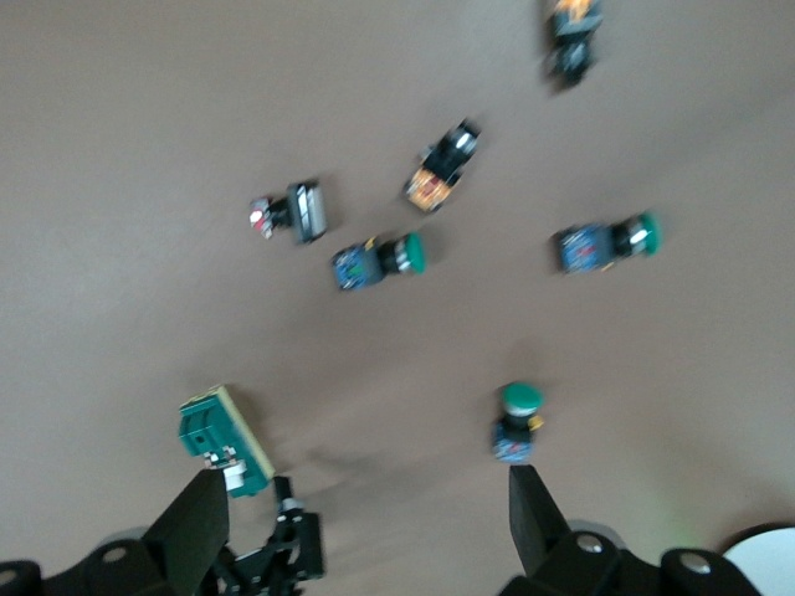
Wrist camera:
jaw tip to the switch distance ... 14.5 inches
